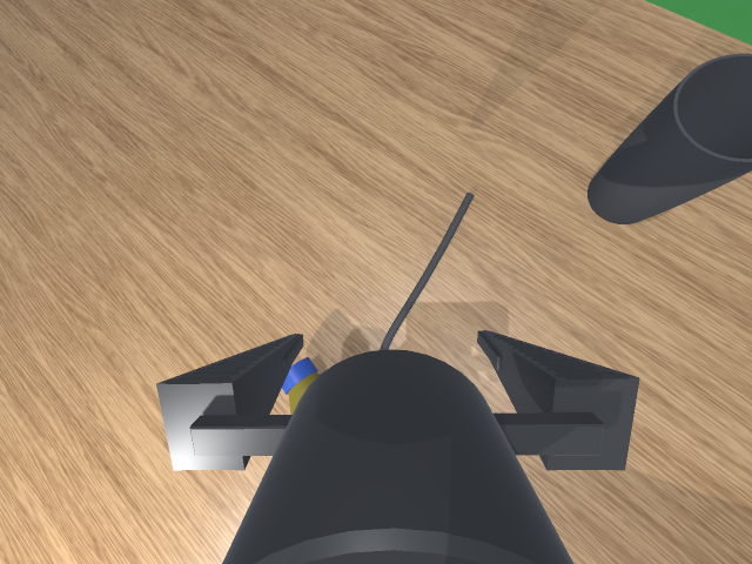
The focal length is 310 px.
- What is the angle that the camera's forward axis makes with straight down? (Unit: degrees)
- 14°.
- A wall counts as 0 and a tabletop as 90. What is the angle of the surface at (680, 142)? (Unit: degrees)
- 1°.
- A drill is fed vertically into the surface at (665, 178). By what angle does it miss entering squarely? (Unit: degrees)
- 89°.
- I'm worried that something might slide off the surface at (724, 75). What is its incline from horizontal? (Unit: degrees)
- 90°.
